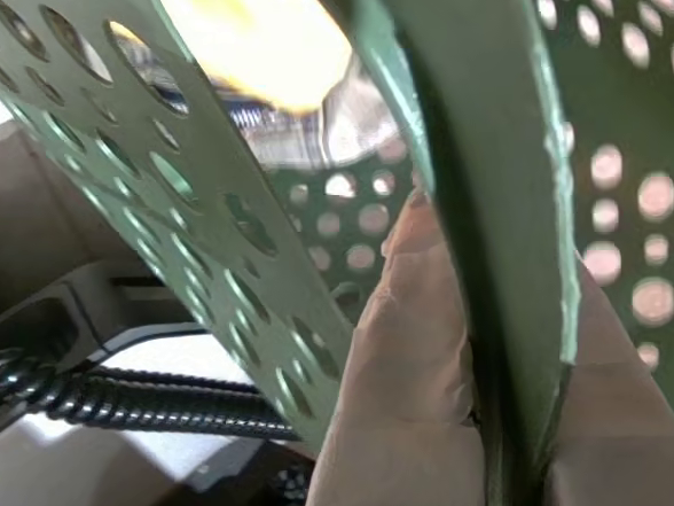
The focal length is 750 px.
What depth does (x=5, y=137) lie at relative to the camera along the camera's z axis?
1.774 feet

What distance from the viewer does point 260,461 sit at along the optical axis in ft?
1.402

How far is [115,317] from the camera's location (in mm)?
343

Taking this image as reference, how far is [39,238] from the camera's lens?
1.811 ft

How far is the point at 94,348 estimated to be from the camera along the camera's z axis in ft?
1.088

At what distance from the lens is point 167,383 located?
1.082 ft

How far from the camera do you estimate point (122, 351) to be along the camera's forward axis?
32.6 centimetres

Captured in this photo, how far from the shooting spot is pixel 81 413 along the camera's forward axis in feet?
0.989

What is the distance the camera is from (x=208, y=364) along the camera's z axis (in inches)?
13.85

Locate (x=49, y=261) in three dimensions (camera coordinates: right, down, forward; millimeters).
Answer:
(-206, 6, 558)
